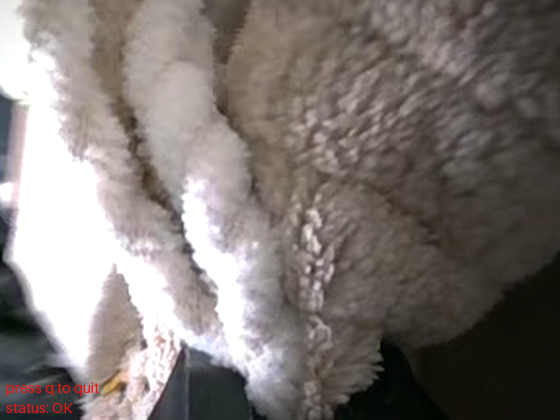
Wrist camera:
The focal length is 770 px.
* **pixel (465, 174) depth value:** 68 mm
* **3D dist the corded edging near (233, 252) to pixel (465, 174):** 21 mm
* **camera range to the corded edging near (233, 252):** 66 mm
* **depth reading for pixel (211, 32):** 80 mm
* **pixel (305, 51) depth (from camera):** 72 mm
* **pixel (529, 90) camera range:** 65 mm
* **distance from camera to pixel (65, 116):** 69 mm
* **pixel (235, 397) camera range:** 65 mm
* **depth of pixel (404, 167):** 68 mm
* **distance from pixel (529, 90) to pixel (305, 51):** 19 mm
